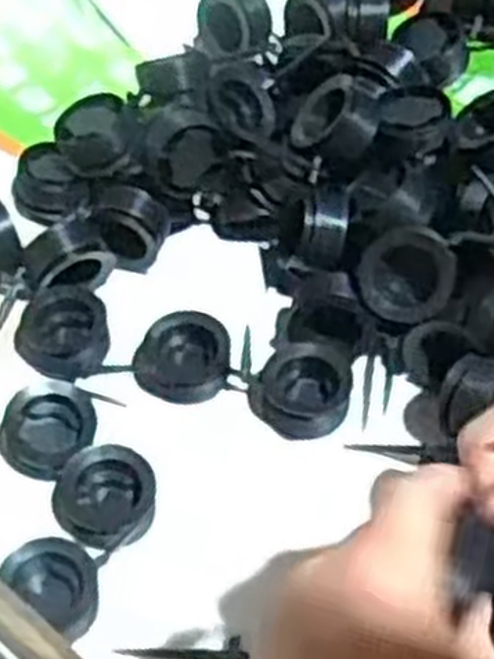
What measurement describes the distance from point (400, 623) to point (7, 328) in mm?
506

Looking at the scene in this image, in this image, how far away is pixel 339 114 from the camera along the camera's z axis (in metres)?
0.759

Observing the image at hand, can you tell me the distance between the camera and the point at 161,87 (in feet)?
2.627

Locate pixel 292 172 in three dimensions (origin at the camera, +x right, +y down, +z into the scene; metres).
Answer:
(0.032, -0.111, 0.757)

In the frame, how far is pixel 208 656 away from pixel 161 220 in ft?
0.998

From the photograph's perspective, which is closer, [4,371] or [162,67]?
[4,371]

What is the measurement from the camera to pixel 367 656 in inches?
11.20

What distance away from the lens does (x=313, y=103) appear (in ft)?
2.533

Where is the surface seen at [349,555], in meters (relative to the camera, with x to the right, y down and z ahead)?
(0.028, 0.063, 0.295)

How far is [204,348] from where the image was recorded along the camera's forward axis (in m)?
0.721

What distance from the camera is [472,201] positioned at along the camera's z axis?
29.00 inches

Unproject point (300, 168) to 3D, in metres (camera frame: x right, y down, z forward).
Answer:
(0.038, -0.114, 0.755)

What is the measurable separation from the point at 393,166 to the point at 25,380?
29.5cm

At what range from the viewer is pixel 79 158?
76.8cm

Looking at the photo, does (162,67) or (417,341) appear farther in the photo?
(162,67)

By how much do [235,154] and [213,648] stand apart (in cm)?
34.8

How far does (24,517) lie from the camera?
701 millimetres

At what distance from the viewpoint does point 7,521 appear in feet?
2.310

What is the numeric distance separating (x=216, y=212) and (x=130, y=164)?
8.0 cm

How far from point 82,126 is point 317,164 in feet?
0.564

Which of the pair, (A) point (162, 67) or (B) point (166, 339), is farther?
(A) point (162, 67)
